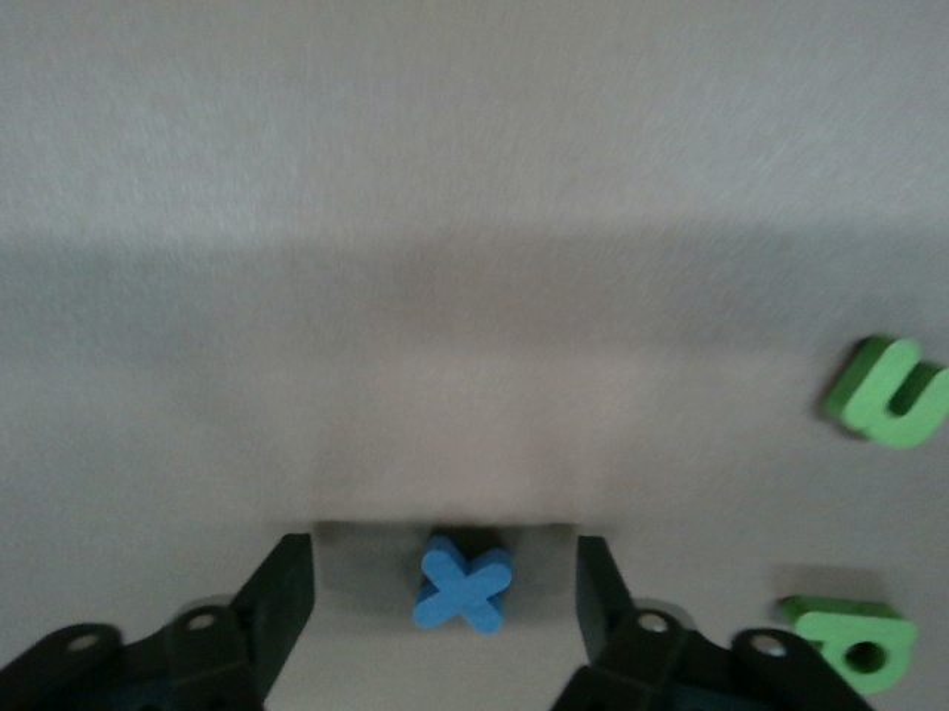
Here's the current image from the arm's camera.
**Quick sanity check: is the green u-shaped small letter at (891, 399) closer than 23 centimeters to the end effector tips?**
yep

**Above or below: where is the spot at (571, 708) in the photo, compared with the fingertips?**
below

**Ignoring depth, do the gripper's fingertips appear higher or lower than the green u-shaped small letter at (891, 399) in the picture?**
lower

